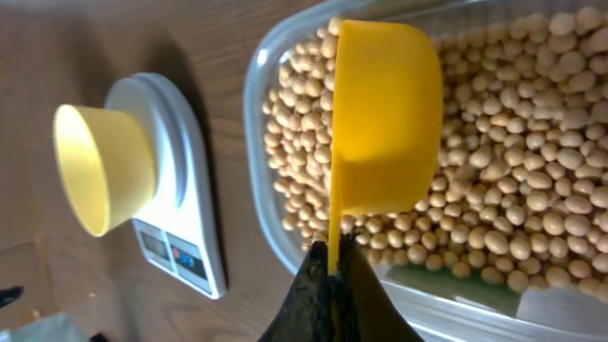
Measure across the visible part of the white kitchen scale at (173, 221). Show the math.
True span ≈ 22.3 cm
Opposite edges: (142, 72), (192, 287)
Span in pixels = √((192 - 142)² + (287 - 72)²) = 221 px
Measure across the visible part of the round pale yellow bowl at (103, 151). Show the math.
True span ≈ 10.2 cm
Opposite edges: (96, 109), (117, 226)
Span in pixels = √((117 - 96)² + (226 - 109)²) = 119 px
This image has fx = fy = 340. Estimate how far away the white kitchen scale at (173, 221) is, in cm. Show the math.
Depth = focal length × true span / span in pixels = 340 × 22.3 / 221 = 34.3 cm
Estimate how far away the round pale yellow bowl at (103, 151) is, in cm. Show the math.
Depth = focal length × true span / span in pixels = 340 × 10.2 / 119 = 29.1 cm
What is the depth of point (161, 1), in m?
0.322
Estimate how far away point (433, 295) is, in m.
0.124
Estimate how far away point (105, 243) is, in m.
0.561
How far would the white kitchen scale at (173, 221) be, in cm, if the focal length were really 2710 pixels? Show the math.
Depth = focal length × true span / span in pixels = 2710 × 22.3 / 221 = 273.5 cm
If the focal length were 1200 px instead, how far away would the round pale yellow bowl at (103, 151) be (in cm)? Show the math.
Depth = focal length × true span / span in pixels = 1200 × 10.2 / 119 = 102.9 cm
